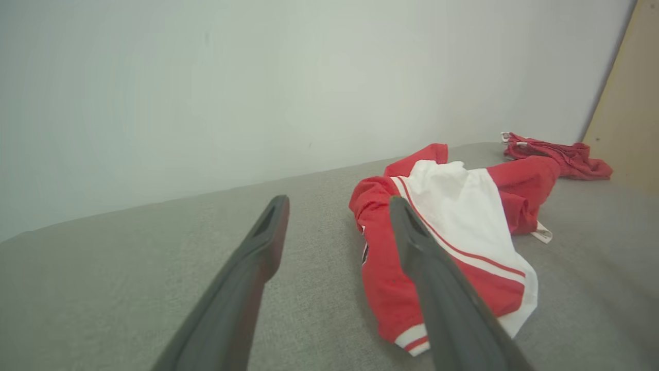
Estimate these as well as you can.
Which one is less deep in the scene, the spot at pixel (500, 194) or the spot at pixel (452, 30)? The spot at pixel (500, 194), by the look of it.
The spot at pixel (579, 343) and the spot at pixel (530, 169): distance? Close to 183 millimetres.
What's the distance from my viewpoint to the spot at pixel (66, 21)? Estimated at 393 millimetres.
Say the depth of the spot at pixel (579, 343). Depth: 198 millimetres.
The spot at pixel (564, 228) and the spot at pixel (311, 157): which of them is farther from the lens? The spot at pixel (311, 157).
